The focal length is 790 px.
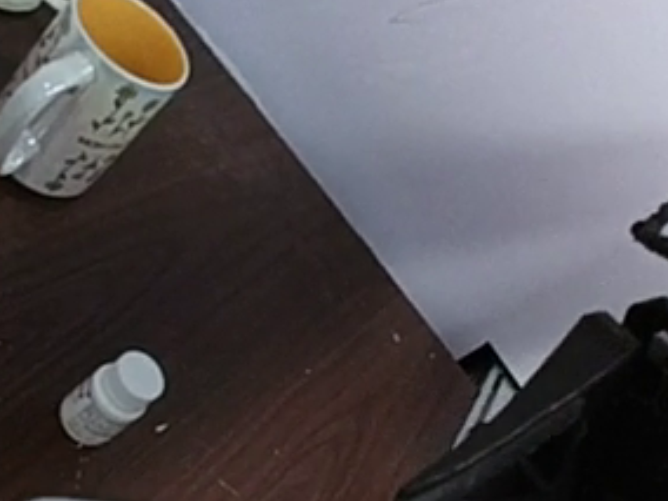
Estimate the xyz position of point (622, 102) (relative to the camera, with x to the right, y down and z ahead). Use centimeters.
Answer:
(27.6, -13.7, 71.3)

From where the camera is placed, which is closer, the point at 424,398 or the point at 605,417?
the point at 605,417

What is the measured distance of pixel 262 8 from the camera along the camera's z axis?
820mm

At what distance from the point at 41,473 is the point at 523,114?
1.835 feet

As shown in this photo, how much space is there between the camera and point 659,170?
718 millimetres

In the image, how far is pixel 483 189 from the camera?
2.595 feet

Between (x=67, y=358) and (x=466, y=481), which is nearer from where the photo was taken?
(x=466, y=481)

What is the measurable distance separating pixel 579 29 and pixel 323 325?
1.202 feet

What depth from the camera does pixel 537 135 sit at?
2.473ft

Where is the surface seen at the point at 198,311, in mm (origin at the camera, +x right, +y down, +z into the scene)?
(-95, 43, 549)

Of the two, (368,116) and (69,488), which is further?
(368,116)

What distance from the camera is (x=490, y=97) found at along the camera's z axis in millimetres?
761

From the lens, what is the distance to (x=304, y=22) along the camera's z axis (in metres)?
0.807

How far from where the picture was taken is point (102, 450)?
0.422 meters

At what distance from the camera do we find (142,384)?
0.394 meters

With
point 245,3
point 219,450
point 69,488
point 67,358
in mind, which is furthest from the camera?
point 245,3

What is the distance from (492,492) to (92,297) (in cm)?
33.7

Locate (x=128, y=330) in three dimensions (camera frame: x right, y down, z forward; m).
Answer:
(-0.130, 0.052, 0.490)

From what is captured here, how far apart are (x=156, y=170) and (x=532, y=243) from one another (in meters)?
0.391

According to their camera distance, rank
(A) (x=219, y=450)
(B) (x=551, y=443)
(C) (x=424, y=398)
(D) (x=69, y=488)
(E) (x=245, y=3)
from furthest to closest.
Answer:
(E) (x=245, y=3) → (C) (x=424, y=398) → (A) (x=219, y=450) → (D) (x=69, y=488) → (B) (x=551, y=443)

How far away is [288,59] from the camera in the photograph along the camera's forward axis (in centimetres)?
82.7

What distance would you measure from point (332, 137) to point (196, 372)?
39.0cm

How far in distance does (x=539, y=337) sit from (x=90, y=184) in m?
0.507
